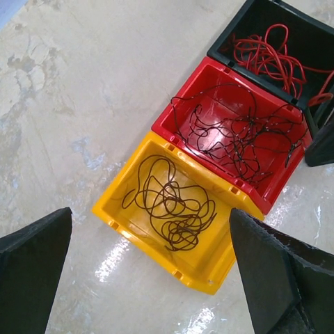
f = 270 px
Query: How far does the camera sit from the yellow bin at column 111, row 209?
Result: 13.2in.
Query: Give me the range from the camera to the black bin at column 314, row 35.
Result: 14.1in, roughly.
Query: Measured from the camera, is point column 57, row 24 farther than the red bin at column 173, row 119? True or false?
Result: true
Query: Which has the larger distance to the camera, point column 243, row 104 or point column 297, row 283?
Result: Point column 243, row 104 is more distant.
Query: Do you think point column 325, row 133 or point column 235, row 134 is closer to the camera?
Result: Looks like point column 325, row 133.
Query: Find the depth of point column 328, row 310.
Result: Somewhere near 2.4in.
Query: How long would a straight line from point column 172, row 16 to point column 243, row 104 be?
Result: Around 8.0in.
